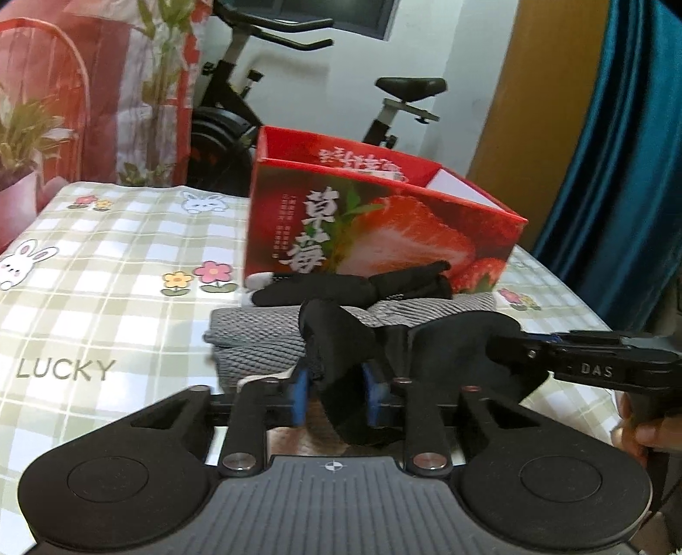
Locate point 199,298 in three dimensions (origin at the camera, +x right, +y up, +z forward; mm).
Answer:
(-133, -19, 284)

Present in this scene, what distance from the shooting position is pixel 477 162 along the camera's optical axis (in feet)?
2.687

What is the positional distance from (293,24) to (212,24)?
554mm

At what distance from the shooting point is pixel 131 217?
0.376m

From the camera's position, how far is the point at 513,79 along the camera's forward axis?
659 millimetres

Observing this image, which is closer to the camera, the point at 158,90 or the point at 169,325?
the point at 169,325

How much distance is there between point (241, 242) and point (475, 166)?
28.52 inches

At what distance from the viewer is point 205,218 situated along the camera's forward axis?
0.423 m

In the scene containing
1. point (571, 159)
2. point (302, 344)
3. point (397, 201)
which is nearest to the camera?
point (302, 344)

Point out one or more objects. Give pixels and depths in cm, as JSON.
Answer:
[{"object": "black eye mask", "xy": [341, 339], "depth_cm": 14.8}]

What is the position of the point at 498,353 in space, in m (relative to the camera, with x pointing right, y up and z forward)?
(0.118, -0.056, 0.217)

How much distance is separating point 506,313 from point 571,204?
69.9 cm

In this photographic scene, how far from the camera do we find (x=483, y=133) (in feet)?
2.634

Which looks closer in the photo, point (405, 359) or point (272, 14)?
point (405, 359)

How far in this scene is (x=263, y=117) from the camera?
1.247 meters

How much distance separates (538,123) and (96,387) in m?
1.051

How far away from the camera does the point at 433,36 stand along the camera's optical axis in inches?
42.40

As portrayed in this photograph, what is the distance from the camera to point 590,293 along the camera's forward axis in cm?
71.7
